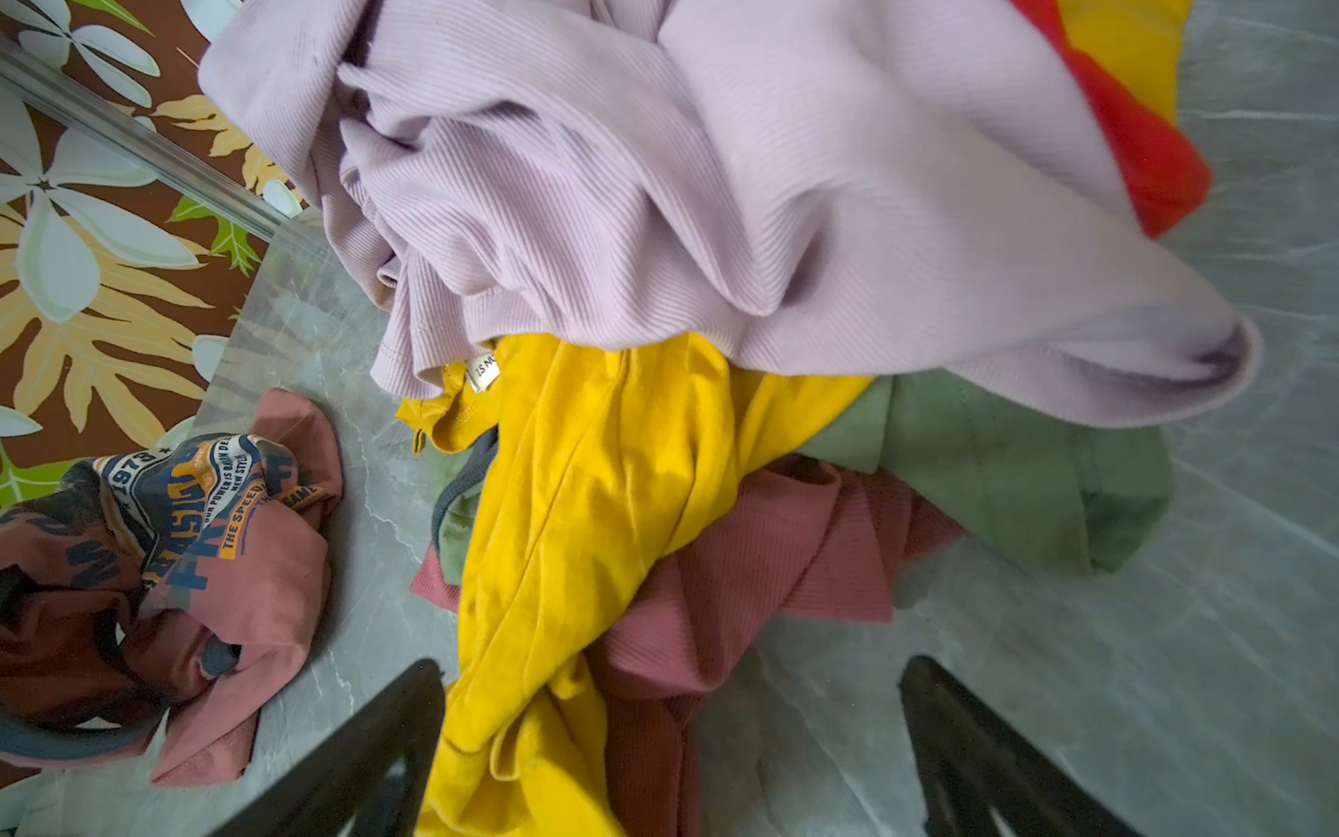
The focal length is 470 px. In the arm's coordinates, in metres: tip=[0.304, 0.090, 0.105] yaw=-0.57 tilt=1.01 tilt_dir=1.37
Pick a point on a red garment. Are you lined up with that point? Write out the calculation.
Red garment: pixel (1164, 169)
Going straight down, the gripper lands at: (796, 672)
Error right in the image: about 0.115 m
Error up in the image: about 0.098 m
Image right, in the arm's axes = (cos(yaw), sin(yaw)) = (cos(-0.57), sin(-0.57)) = (0.842, -0.540)
Image up, in the arm's axes = (-sin(yaw), cos(yaw)) = (0.540, 0.842)
Move = error right * image right + error up * image up = 0.115 * (0.842, -0.540) + 0.098 * (0.540, 0.842) = (0.150, 0.020) m
Target = tip + move = (0.304, 0.090) + (0.150, 0.020) = (0.454, 0.110) m
Length of the move = sqrt(0.150^2 + 0.020^2) = 0.151 m
Lined up (within 0.02 m)? 0.151 >= 0.02, so no
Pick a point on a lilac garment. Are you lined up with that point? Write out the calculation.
Lilac garment: pixel (820, 181)
Going straight down, the gripper lands at: (796, 672)
Error right in the image: about 0.048 m
Error up in the image: about 0.078 m
Image right, in the arm's axes = (cos(yaw), sin(yaw)) = (cos(-0.57), sin(-0.57)) = (0.842, -0.540)
Image up, in the arm's axes = (-sin(yaw), cos(yaw)) = (0.540, 0.842)
Move = error right * image right + error up * image up = 0.048 * (0.842, -0.540) + 0.078 * (0.540, 0.842) = (0.083, 0.040) m
Target = tip + move = (0.304, 0.090) + (0.083, 0.040) = (0.387, 0.130) m
Length of the move = sqrt(0.083^2 + 0.040^2) = 0.092 m
Lined up (within 0.02 m)? 0.092 >= 0.02, so no
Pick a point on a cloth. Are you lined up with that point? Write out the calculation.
Cloth: pixel (174, 542)
Going straight down, the gripper lands at: (796, 672)
Error right in the image: about -0.407 m
Error up in the image: about 0.074 m
Image right, in the arm's axes = (cos(yaw), sin(yaw)) = (cos(-0.57), sin(-0.57)) = (0.842, -0.540)
Image up, in the arm's axes = (-sin(yaw), cos(yaw)) = (0.540, 0.842)
Move = error right * image right + error up * image up = -0.407 * (0.842, -0.540) + 0.074 * (0.540, 0.842) = (-0.303, 0.282) m
Target = tip + move = (0.304, 0.090) + (-0.303, 0.282) = (0.001, 0.372) m
Length of the move = sqrt((-0.303)^2 + 0.282^2) = 0.414 m
Lined up (within 0.02 m)? 0.414 >= 0.02, so no
